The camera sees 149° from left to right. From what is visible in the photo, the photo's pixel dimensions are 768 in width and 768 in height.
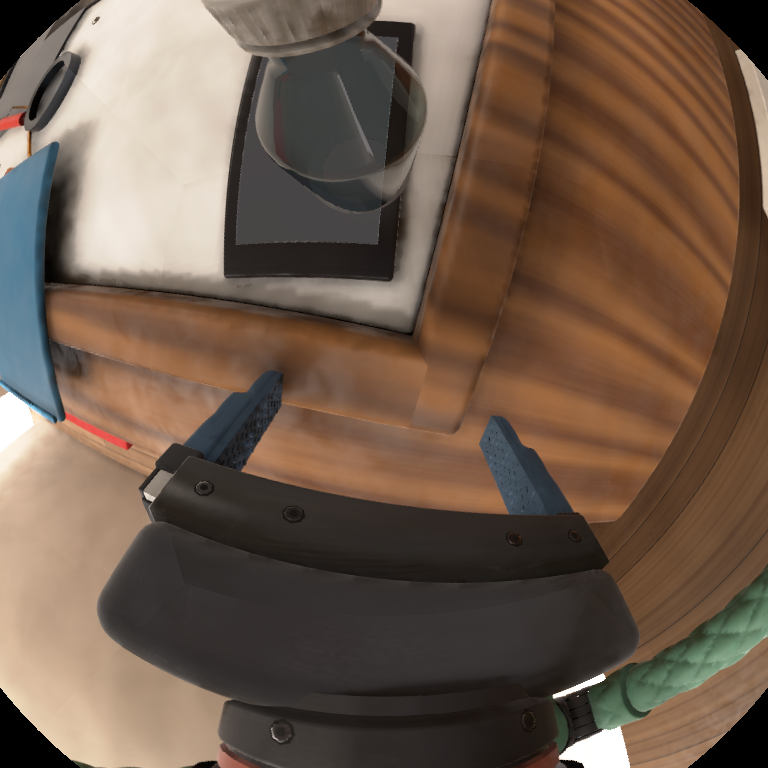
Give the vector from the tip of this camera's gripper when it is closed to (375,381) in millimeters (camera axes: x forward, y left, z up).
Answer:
(1, 6, 16)

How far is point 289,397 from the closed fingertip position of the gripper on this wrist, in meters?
0.055

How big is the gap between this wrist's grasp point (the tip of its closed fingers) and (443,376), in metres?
0.035

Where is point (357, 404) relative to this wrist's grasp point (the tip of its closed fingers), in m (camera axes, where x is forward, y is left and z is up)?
(0.007, 0.016, 0.003)

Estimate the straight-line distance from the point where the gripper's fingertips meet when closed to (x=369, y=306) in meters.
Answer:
0.059

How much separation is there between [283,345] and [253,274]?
0.047 metres

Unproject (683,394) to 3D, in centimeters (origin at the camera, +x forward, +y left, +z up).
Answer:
(19.4, -31.3, -1.1)

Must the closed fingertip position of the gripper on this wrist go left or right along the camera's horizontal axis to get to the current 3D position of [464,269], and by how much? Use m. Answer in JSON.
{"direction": "right", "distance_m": 0.037}

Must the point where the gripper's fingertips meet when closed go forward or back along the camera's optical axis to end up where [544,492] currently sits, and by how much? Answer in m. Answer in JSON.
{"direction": "back", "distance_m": 0.056}

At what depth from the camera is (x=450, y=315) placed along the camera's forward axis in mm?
139

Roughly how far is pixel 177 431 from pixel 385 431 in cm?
18.1

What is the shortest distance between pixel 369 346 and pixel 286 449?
11.8cm

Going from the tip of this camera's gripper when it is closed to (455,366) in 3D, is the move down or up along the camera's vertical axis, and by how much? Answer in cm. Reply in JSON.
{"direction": "up", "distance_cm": 2.3}

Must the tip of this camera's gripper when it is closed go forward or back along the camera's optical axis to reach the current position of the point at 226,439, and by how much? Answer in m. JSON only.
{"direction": "back", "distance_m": 0.064}

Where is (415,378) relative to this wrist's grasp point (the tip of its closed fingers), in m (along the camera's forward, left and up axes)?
(0.001, -0.015, 0.017)

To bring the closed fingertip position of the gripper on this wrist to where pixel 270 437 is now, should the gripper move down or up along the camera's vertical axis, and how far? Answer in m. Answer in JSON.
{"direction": "down", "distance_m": 0.026}

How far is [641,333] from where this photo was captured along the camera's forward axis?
0.172m

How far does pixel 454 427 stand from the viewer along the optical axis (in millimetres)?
166

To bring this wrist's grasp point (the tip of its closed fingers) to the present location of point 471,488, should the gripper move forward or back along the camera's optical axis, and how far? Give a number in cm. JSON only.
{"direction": "forward", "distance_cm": 7.8}

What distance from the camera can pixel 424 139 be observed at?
121 millimetres
